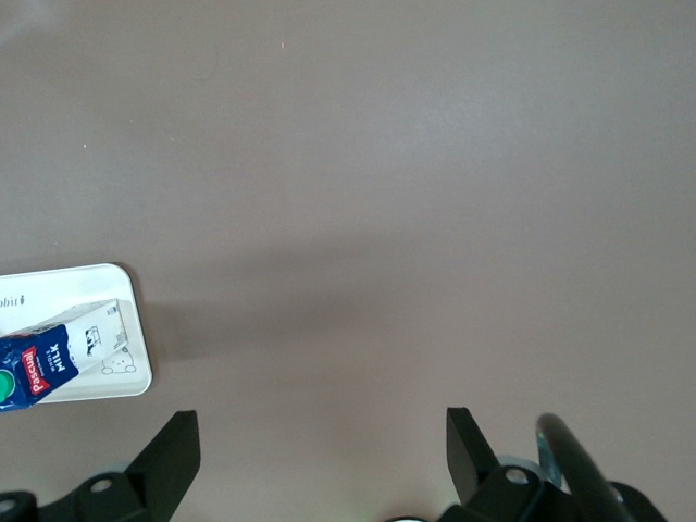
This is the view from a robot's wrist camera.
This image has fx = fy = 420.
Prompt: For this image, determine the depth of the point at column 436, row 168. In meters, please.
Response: 0.581

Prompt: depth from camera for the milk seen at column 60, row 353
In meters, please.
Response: 0.538

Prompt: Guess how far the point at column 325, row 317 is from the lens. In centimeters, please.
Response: 63.8

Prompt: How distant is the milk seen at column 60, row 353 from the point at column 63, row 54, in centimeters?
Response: 41.9

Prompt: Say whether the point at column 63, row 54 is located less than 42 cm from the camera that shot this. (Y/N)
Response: N

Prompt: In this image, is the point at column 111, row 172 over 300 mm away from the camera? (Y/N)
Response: Y

